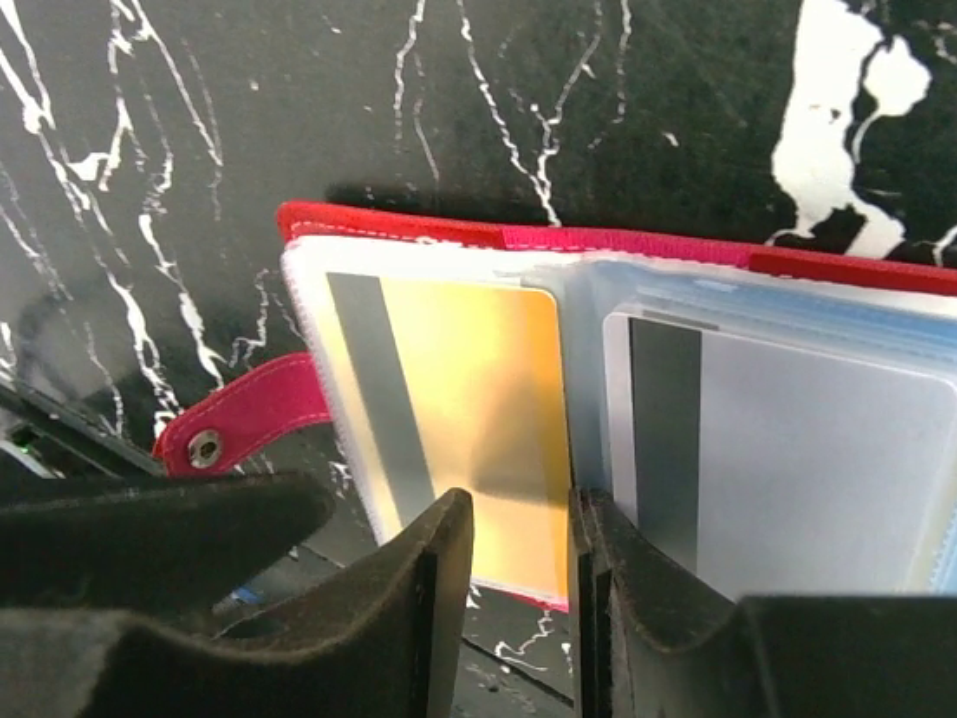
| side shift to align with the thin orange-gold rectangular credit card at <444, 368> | left: 1.5 centimetres |
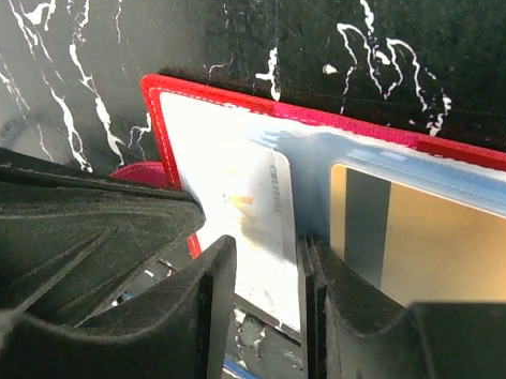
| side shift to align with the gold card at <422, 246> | right: 4.4 centimetres |
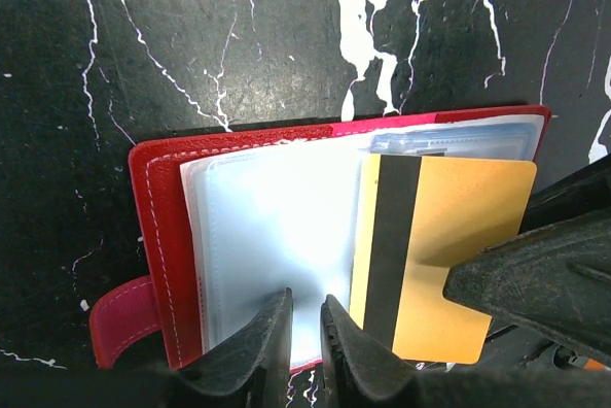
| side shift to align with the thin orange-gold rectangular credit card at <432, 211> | right: 4.4 centimetres |
